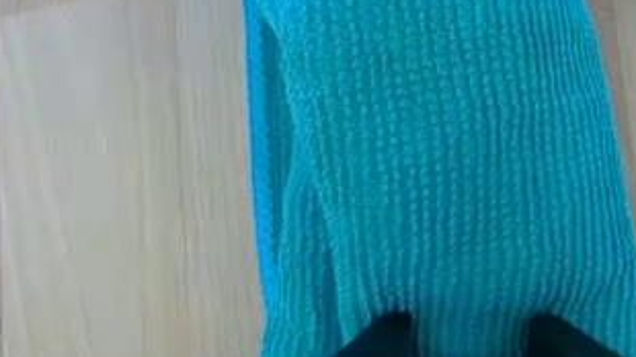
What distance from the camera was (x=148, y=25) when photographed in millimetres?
159

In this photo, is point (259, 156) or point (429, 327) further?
point (259, 156)

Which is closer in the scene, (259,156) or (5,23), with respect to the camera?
(259,156)

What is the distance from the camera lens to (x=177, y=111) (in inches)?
6.00

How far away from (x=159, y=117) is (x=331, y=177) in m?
0.060

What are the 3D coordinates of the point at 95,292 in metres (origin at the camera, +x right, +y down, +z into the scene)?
(-0.048, 0.025, 0.152)

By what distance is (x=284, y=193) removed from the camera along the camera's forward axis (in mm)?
129

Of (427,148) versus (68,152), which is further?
(68,152)

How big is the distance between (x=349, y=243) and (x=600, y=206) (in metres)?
0.041

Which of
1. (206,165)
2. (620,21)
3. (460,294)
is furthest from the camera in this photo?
(206,165)

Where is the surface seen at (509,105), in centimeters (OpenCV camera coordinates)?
(3.1, -1.2, 10.5)

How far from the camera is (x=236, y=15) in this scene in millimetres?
151

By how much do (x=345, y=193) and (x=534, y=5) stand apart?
0.146 feet

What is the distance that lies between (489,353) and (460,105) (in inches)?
1.55

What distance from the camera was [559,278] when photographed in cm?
10.0

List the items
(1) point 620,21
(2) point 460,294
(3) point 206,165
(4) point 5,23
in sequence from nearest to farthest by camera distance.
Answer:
(2) point 460,294 → (1) point 620,21 → (3) point 206,165 → (4) point 5,23

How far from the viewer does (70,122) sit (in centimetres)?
16.1

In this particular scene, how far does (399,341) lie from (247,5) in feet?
0.272

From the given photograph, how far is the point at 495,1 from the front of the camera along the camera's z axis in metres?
0.109

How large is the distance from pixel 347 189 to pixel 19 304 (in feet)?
0.304

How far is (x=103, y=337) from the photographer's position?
149 millimetres

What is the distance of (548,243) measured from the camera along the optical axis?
0.101 m

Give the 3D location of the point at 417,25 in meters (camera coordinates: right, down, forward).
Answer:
(0.016, -0.024, 0.108)
